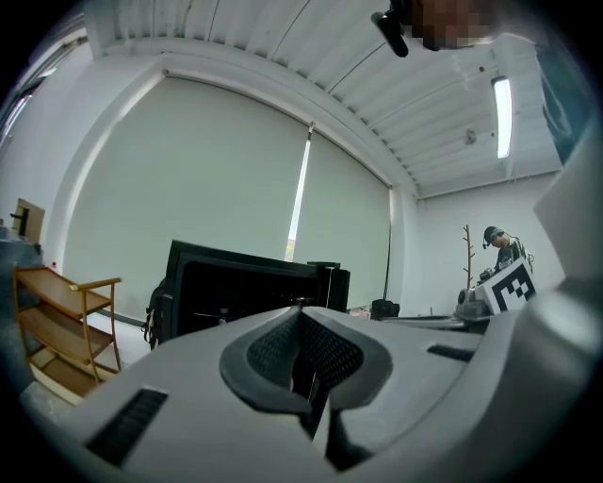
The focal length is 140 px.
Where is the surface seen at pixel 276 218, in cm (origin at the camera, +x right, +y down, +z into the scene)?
(-19.9, -16.5, 112.1)

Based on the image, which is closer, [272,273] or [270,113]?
[272,273]

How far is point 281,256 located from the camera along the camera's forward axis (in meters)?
1.116

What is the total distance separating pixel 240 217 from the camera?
97.2cm

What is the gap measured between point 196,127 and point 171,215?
735 mm

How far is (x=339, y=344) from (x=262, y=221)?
1059 millimetres

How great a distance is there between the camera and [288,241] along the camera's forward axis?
45.75 inches

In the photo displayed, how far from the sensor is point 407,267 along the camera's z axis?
1944mm

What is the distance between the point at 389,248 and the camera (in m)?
2.103

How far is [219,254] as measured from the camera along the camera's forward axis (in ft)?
0.856

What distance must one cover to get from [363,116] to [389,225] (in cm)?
170.9

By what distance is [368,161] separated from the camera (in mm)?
1841

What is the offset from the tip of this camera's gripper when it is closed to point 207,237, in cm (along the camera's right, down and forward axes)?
(-62.9, -6.5, 73.5)

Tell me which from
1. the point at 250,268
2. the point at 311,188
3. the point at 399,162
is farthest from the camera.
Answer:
the point at 399,162

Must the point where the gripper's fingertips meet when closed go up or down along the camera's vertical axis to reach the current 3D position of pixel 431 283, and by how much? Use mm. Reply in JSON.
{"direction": "down", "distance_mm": 805}

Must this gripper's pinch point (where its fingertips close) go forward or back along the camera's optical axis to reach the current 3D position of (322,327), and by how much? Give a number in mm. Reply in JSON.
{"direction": "back", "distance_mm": 29}

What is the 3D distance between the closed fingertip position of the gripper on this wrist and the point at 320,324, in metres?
0.028

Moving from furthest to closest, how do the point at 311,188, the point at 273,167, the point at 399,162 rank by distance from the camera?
the point at 399,162, the point at 311,188, the point at 273,167

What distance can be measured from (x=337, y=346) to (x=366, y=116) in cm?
233.3

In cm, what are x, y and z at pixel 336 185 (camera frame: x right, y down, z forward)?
(40.1, -60.7, 152.6)

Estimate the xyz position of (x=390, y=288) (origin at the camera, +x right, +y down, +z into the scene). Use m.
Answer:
(1.395, 0.772, 1.947)

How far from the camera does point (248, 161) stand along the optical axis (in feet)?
3.361

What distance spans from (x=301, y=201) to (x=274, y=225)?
13.73 inches

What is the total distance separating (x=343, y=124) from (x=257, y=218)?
5.151 feet

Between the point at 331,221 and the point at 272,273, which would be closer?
the point at 272,273

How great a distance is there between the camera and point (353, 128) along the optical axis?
150.2 cm

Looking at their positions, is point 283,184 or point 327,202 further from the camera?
point 327,202
